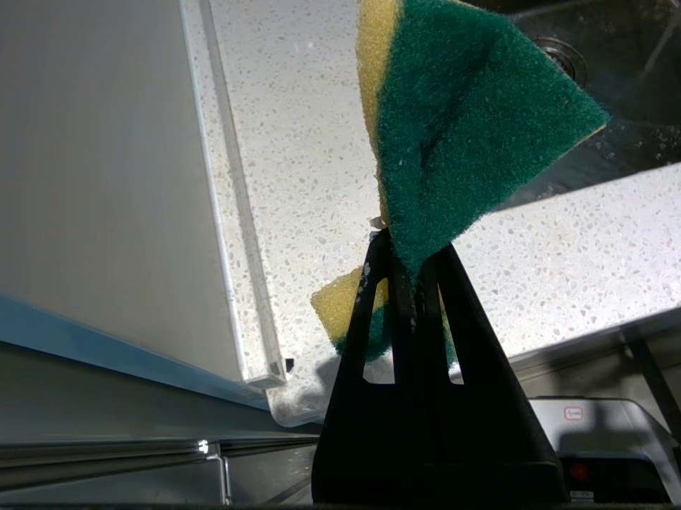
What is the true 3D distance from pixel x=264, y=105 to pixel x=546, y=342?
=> That's roughly 28.0 cm.
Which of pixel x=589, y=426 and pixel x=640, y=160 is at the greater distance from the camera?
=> The more distant is pixel x=589, y=426.
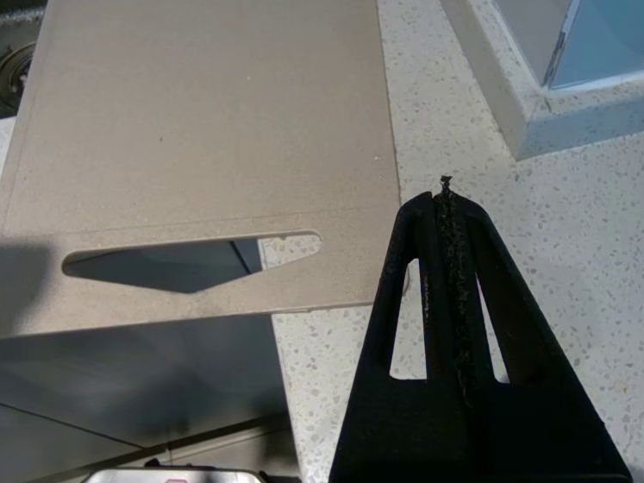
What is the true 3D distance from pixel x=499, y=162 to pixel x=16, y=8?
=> That's roughly 68.3 cm.
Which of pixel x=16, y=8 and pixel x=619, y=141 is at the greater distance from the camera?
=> The more distant is pixel x=16, y=8.
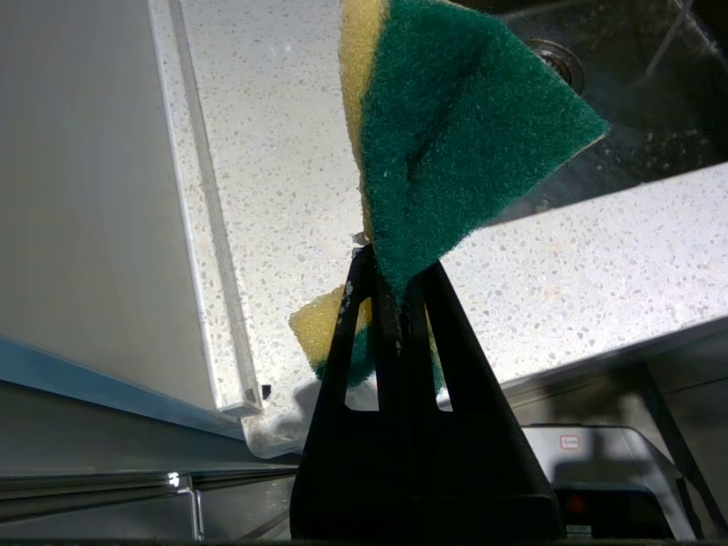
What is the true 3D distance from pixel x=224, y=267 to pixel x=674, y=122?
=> That's roughly 59.8 cm.
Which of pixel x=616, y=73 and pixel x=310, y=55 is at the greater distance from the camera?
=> The more distant is pixel x=616, y=73.
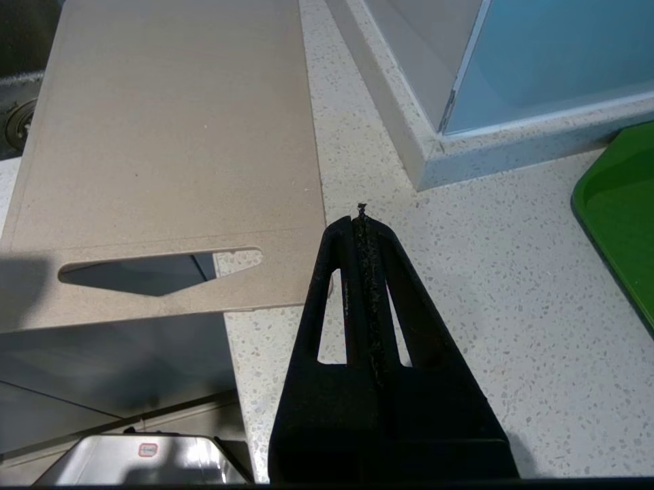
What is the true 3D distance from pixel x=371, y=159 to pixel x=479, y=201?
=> That's roughly 9.3 cm.
